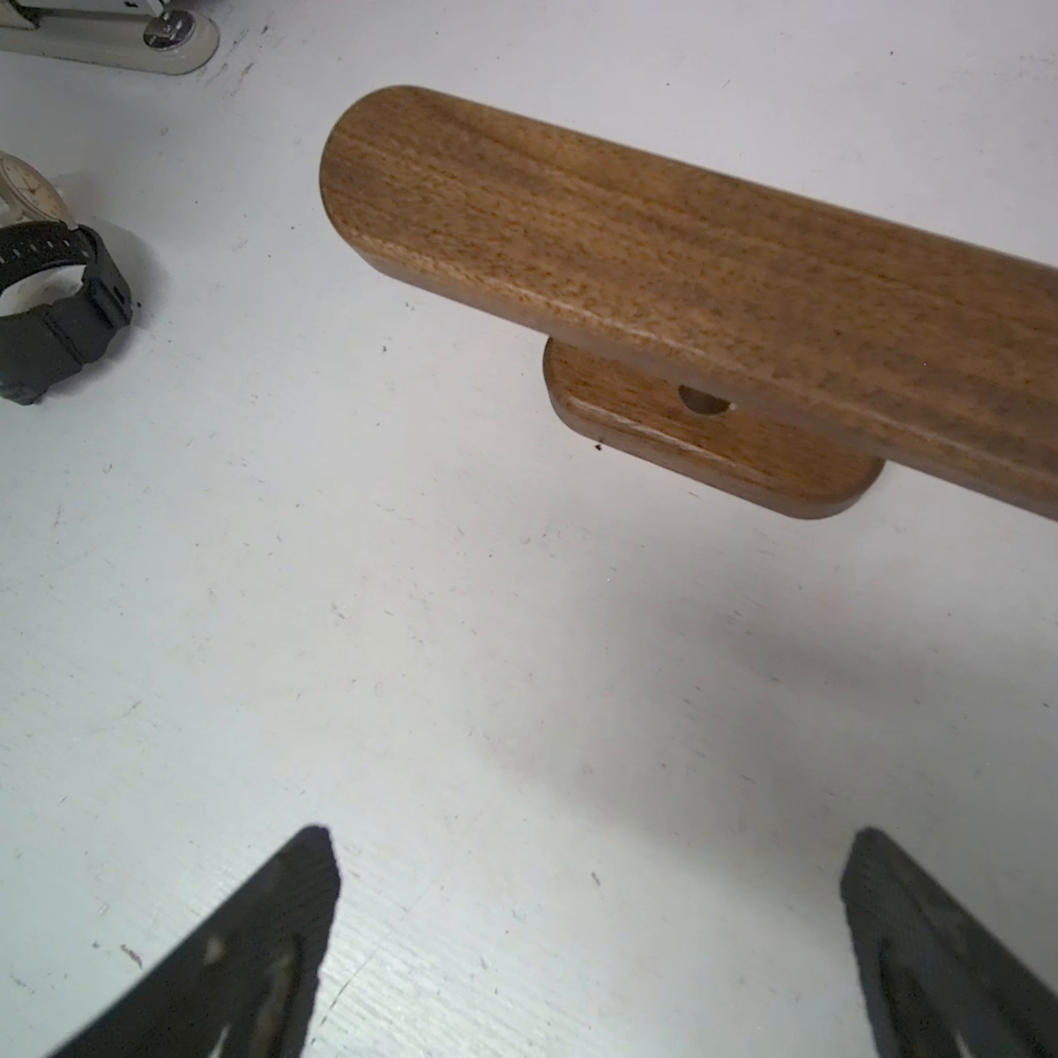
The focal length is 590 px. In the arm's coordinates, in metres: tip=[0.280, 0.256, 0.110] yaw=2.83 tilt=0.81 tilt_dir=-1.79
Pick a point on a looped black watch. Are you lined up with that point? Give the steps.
Looped black watch: pixel (24, 350)
Spot straight below the gripper: (611, 809)
Error right in the picture ≈ -0.237 m
Error up in the picture ≈ 0.157 m
Picture right, in the arm's axes = (cos(yaw), sin(yaw)) = (cos(2.83), sin(2.83)) = (-0.952, 0.307)
Picture up, in the arm's axes = (-sin(yaw), cos(yaw)) = (-0.307, -0.952)
Move = error right * picture right + error up * picture up = -0.237 * (-0.952, 0.307) + 0.157 * (-0.307, -0.952) = (0.177, -0.222) m
New position = tip + move = (0.280, 0.256) + (0.177, -0.222) = (0.457, 0.034) m
Length of the move = sqrt(0.177^2 + (-0.222)^2) = 0.284 m
Lined up (within 0.02 m)? 0.284 >= 0.02, so no
